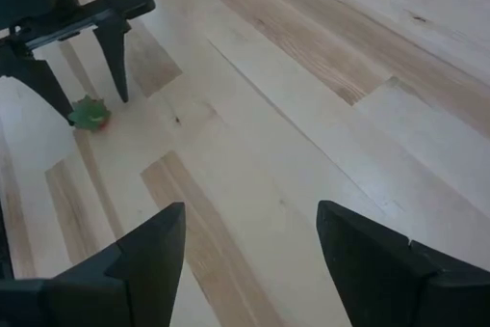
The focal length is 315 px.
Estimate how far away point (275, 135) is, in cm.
26.5
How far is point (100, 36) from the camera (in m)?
0.287
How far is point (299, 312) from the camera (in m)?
0.202
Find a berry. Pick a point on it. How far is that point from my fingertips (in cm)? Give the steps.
Where the fingertips would meet: pixel (253, 212), depth ≈ 10.9 cm
Berry: pixel (88, 114), depth ≈ 31.9 cm
Ahead = object depth − fingertip depth = 31.9 − 10.9 = 21.0 cm
Right of the fingertips ≈ -14.7 cm
Down from the fingertips ≈ -6.4 cm
Straight-line distance = √(ahead² + right² + down²) = √(21.0² + (-14.7)² + (-6.4)²) = 26.4 cm
